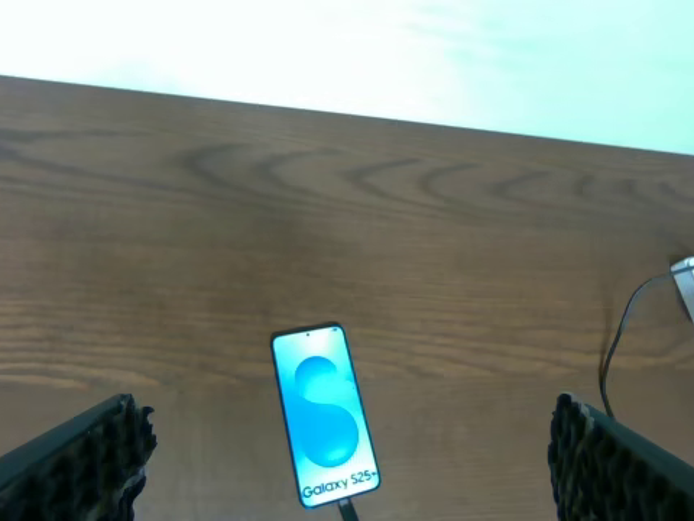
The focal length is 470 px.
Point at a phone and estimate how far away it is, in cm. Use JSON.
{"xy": [337, 475], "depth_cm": 42.0}
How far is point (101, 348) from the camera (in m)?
0.427
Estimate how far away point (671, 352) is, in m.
0.581
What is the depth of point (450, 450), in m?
0.461
